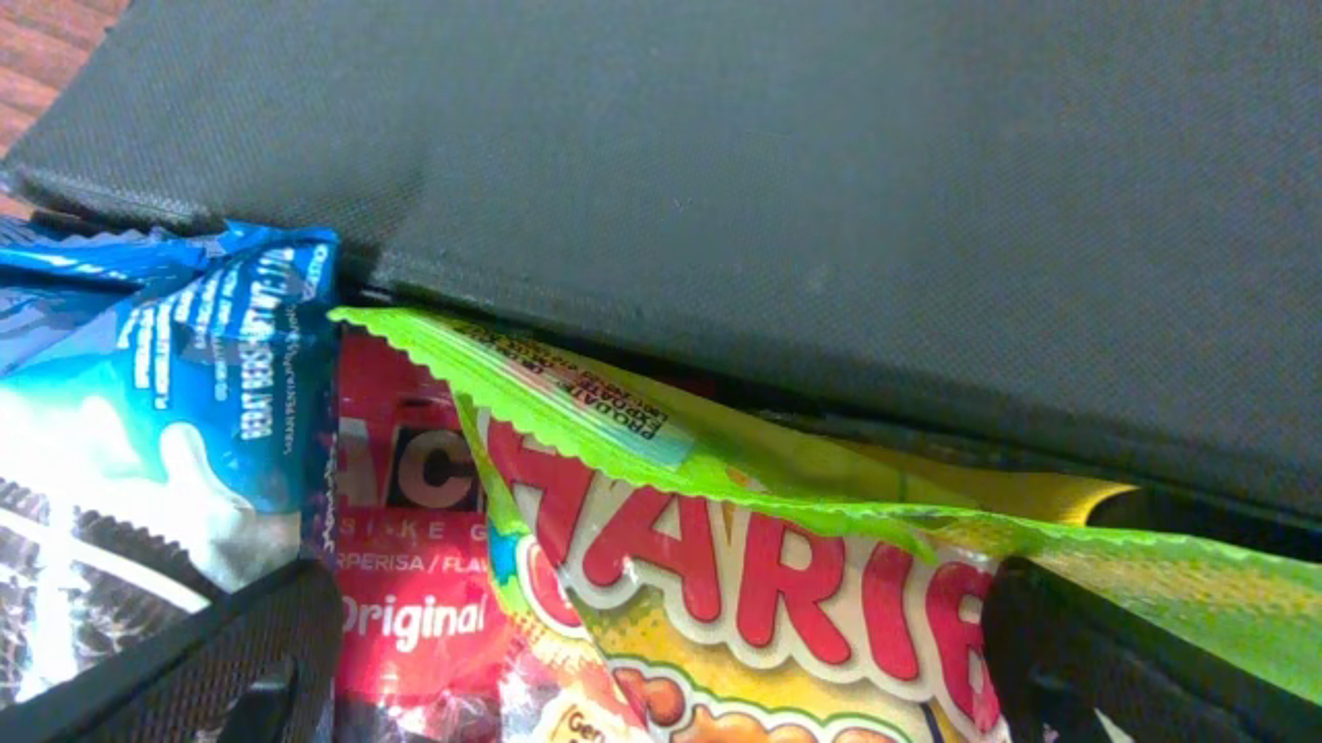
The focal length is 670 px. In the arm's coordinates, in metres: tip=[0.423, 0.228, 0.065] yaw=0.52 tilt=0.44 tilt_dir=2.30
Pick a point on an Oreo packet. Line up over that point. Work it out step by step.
Oreo packet: pixel (172, 347)
Going straight down, the gripper lands at: (653, 614)
Gap right in the image: about -0.054 m
Gap up in the image: about 0.037 m
Image right, in the arm's axes = (cos(yaw), sin(yaw)) = (cos(0.52), sin(0.52)) = (0.868, 0.497)
Image up, in the arm's axes = (-sin(yaw), cos(yaw)) = (-0.497, 0.868)
Move = gap right * image right + gap up * image up = -0.054 * (0.868, 0.497) + 0.037 * (-0.497, 0.868) = (-0.065, 0.005) m
Goal = tip + move = (0.423, 0.228) + (-0.065, 0.005) = (0.358, 0.233) m
Distance to move = sqrt((-0.065)^2 + 0.005^2) = 0.065 m
Already lined up (within 0.02 m)? 0.065 >= 0.02, so no
